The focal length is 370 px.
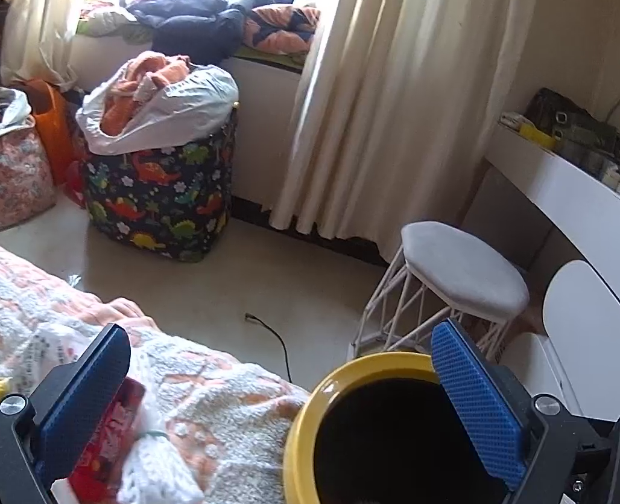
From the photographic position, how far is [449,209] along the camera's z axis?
130.7 cm

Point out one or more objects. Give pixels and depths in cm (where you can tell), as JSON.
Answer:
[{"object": "white foam net", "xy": [156, 480]}, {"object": "pale floor", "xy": [289, 278], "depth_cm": 130.3}, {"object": "white stool", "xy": [458, 290], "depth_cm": 70.1}, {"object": "red packet", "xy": [108, 441], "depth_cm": 18.3}, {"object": "black cable", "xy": [283, 343]}, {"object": "dinosaur-print hamper", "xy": [162, 194], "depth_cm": 100.9}]

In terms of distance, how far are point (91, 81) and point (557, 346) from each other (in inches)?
72.68

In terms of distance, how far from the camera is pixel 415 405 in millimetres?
373

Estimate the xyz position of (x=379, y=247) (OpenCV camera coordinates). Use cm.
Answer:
(27.0, -1.7, 142.2)

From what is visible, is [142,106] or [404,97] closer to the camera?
[142,106]

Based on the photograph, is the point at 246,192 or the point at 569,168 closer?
the point at 569,168

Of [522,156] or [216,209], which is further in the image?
[216,209]

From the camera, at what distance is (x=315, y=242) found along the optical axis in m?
1.512

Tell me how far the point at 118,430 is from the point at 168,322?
2.739 feet

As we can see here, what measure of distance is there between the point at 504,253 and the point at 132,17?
1.817m

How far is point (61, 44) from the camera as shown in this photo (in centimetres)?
110.9

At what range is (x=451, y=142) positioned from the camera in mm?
1122

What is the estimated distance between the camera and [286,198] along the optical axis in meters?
1.267

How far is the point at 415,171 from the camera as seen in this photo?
4.055 ft

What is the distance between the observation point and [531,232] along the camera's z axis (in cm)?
131.3

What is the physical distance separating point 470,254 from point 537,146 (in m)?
0.393

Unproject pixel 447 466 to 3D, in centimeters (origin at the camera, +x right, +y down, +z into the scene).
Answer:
(17.1, 26.0, 37.3)
